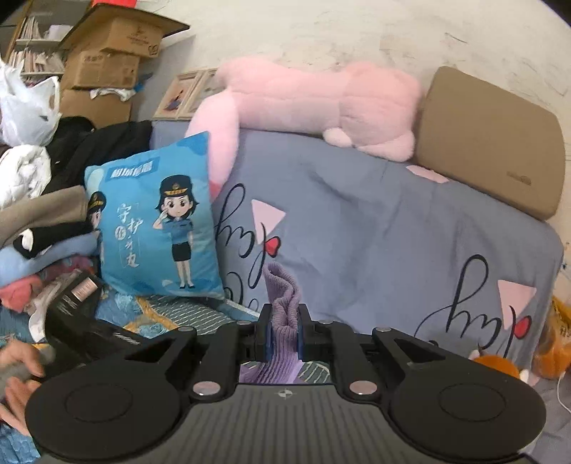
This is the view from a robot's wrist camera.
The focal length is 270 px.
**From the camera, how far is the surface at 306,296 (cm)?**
The surface at 306,296 sits about 57.8 cm away.

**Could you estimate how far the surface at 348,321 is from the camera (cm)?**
Its depth is about 53.6 cm.

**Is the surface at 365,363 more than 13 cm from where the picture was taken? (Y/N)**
N

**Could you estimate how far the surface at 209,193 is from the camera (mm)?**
The surface at 209,193 sits about 622 mm away.

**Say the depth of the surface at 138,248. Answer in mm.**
It's about 559 mm away.

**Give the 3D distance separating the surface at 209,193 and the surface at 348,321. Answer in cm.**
approx 43.6 cm

